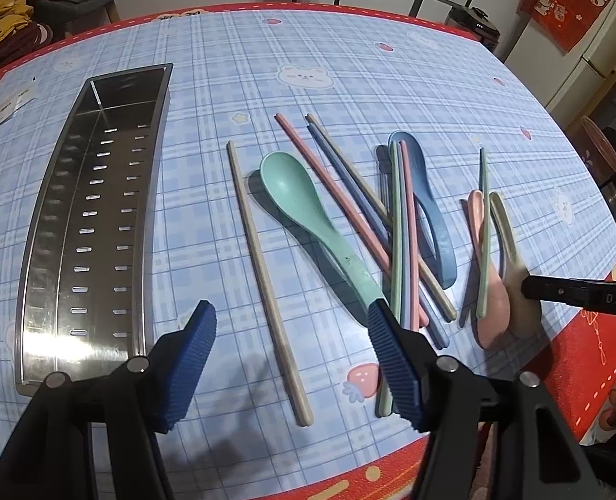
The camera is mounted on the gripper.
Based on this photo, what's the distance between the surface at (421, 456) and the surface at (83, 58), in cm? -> 59.4
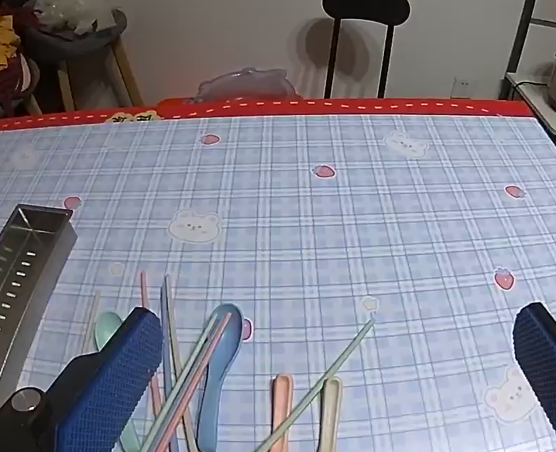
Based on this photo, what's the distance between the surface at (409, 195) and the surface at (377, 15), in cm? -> 75.4
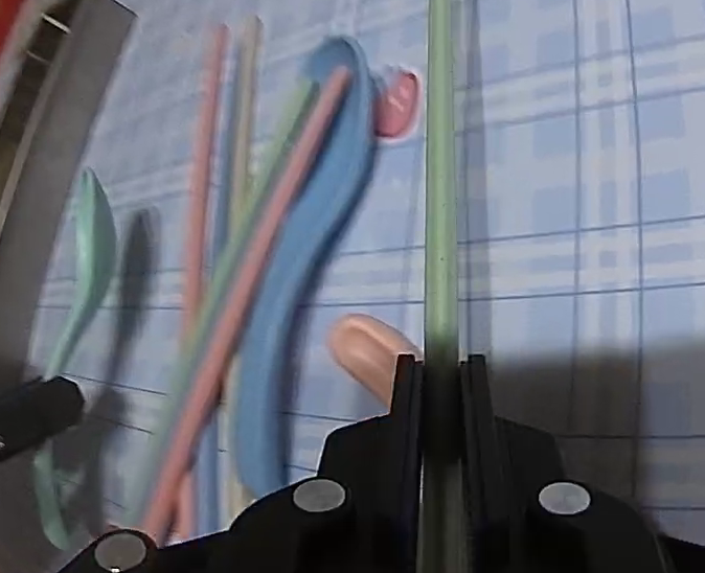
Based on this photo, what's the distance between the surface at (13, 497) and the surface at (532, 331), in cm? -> 31.0
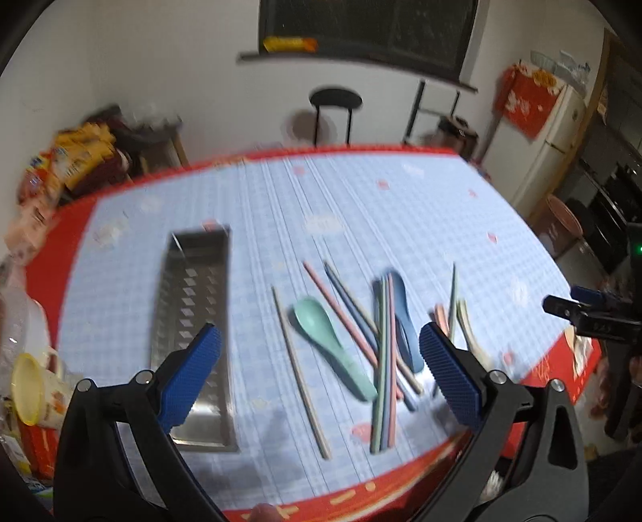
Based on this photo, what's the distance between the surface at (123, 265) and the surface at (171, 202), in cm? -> 16.0
